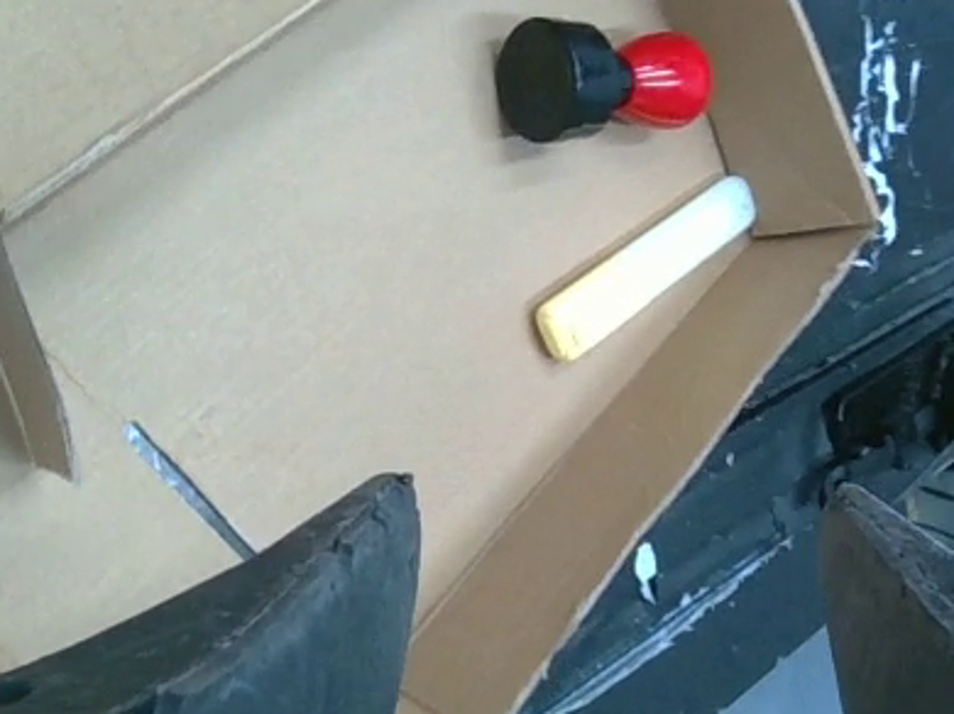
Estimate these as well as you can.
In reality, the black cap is 4 cm wide.
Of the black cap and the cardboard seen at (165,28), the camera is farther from the black cap.
